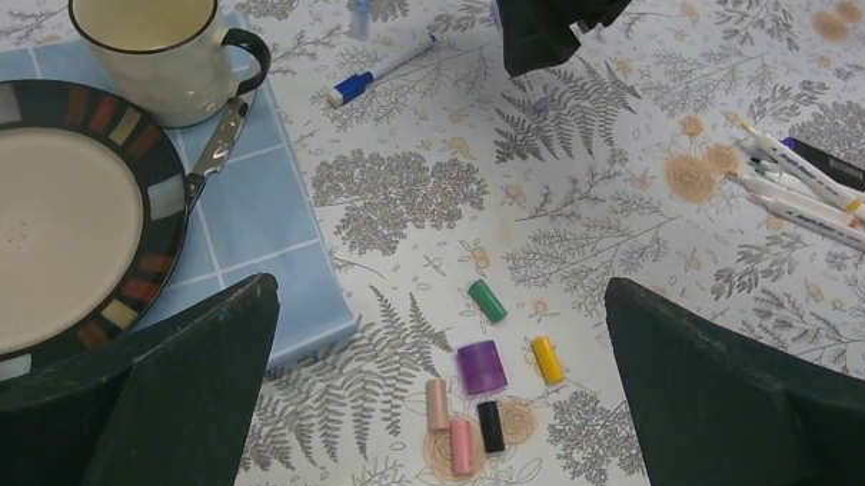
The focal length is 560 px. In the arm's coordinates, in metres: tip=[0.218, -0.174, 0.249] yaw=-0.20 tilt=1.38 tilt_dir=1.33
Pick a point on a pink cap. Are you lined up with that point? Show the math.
Pink cap: at (462, 449)
Going straight down, the gripper lands at: (382, 423)
Gap right in the image ≈ 0.049 m
Gap up in the image ≈ -0.016 m
Image right, in the arm's axes = (cos(yaw), sin(yaw)) = (cos(-0.20), sin(-0.20)) = (0.980, -0.199)
Image up, in the arm's axes = (-sin(yaw), cos(yaw)) = (0.199, 0.980)
Move = gap right × image right + gap up × image up = 0.049 × (0.980, -0.199) + (-0.016) × (0.199, 0.980) = (0.045, -0.025) m
New position = tip + move = (0.218, -0.174) + (0.045, -0.025) = (0.263, -0.199) m
Length of the move = √(0.045² + (-0.025)²) = 0.051 m
Lined up (within 0.02 m)? 0.051 ≥ 0.02, so no
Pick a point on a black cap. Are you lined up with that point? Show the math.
Black cap: at (491, 425)
Going straight down, the gripper lands at: (382, 423)
Gap right in the image ≈ 0.068 m
Gap up in the image ≈ 0.000 m
Image right, in the arm's axes = (cos(yaw), sin(yaw)) = (cos(-0.20), sin(-0.20)) = (0.980, -0.199)
Image up, in the arm's axes = (-sin(yaw), cos(yaw)) = (0.199, 0.980)
Move = gap right × image right + gap up × image up = 0.068 × (0.980, -0.199) + 0.000 × (0.199, 0.980) = (0.067, -0.014) m
New position = tip + move = (0.218, -0.174) + (0.067, -0.014) = (0.285, -0.188) m
Length of the move = √(0.067² + (-0.014)²) = 0.068 m
Lined up (within 0.02 m)? 0.068 ≥ 0.02, so no
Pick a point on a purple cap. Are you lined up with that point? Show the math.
Purple cap: at (478, 359)
Going straight down, the gripper lands at: (382, 423)
Gap right in the image ≈ 0.059 m
Gap up in the image ≈ 0.038 m
Image right, in the arm's axes = (cos(yaw), sin(yaw)) = (cos(-0.20), sin(-0.20)) = (0.980, -0.199)
Image up, in the arm's axes = (-sin(yaw), cos(yaw)) = (0.199, 0.980)
Move = gap right × image right + gap up × image up = 0.059 × (0.980, -0.199) + 0.038 × (0.199, 0.980) = (0.065, 0.025) m
New position = tip + move = (0.218, -0.174) + (0.065, 0.025) = (0.283, -0.149) m
Length of the move = √(0.065² + 0.025²) = 0.070 m
Lined up (within 0.02 m)? 0.070 ≥ 0.02, so no
